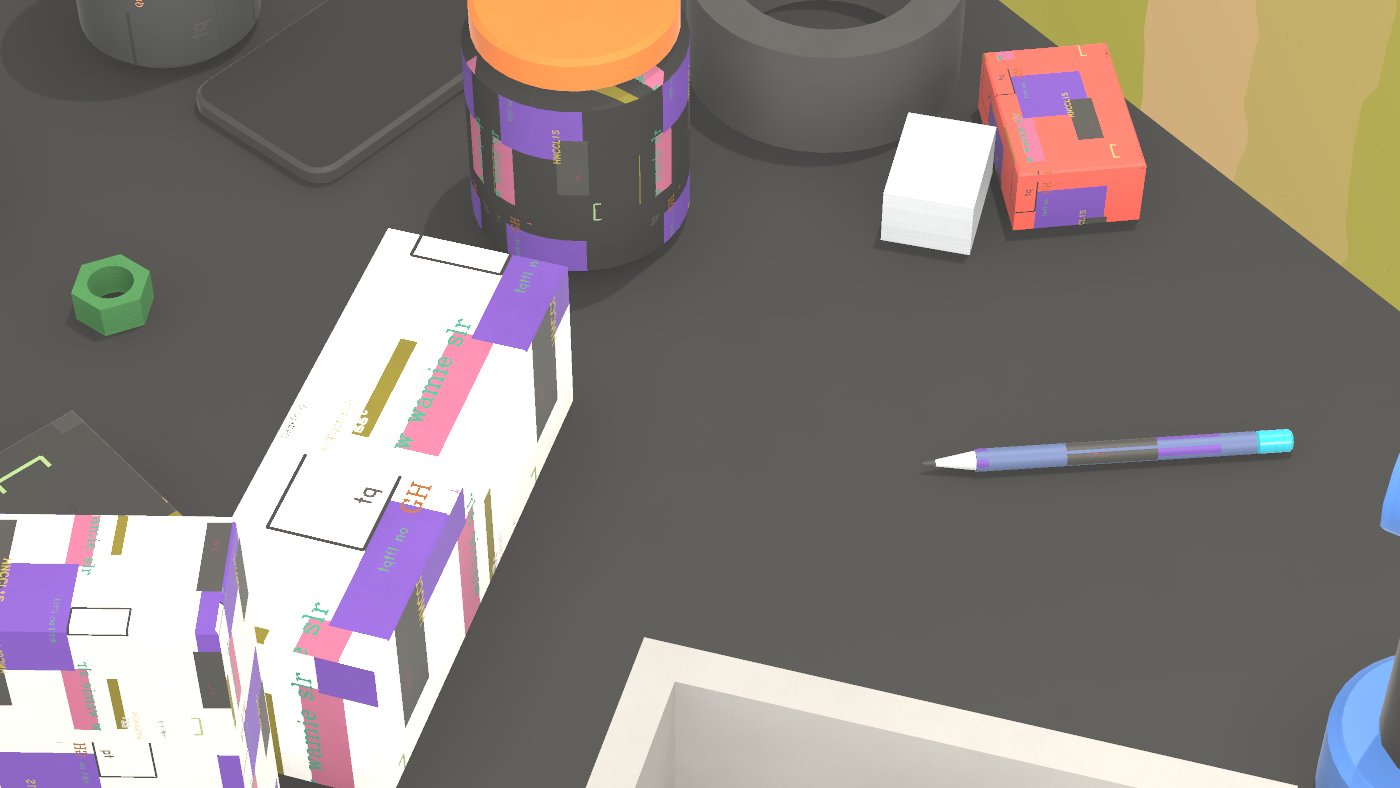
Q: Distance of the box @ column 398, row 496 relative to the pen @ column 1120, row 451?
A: about 26.3 centimeters
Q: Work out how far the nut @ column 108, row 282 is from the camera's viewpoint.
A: about 117.1 centimeters
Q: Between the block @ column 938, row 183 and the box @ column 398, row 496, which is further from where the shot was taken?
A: the block
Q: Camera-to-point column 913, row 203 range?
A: about 117.8 centimeters
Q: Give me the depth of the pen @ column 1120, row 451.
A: about 111.2 centimeters
